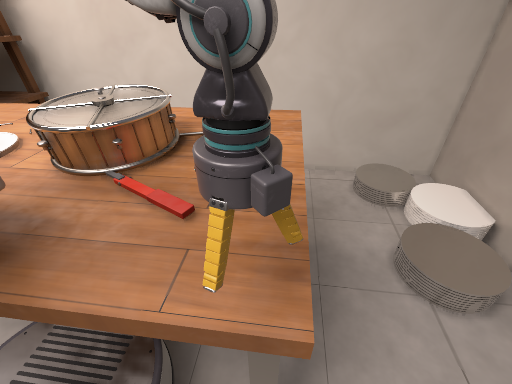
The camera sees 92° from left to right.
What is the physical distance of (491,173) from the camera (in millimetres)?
1427

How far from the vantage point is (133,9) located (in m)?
1.64

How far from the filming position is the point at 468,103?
164.7 cm

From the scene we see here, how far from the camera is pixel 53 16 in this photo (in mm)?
1726

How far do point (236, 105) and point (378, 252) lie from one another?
144.4cm

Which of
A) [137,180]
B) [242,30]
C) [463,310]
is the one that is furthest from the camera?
[463,310]

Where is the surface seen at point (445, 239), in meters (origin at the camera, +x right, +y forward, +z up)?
(0.975, 1.269, -0.244)

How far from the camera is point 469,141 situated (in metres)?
1.62

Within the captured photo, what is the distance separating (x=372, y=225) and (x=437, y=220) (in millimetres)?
340

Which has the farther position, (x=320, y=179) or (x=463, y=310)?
(x=320, y=179)

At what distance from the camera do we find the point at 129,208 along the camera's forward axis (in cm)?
55.6

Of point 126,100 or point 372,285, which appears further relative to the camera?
point 372,285

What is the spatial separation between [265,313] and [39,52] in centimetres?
257.5

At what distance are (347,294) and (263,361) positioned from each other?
0.84 m

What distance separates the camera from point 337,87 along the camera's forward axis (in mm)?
1751

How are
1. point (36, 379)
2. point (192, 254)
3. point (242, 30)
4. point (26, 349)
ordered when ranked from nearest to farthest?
point (242, 30), point (192, 254), point (36, 379), point (26, 349)

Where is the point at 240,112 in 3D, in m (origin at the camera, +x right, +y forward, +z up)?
(-0.012, 0.194, 0.062)

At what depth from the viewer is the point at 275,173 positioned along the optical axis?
8.26 inches

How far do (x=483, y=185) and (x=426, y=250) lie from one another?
0.68 meters

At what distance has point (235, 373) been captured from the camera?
0.92 metres

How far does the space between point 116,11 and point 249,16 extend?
6.852ft

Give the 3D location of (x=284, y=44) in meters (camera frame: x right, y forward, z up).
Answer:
(0.190, 1.642, 0.982)
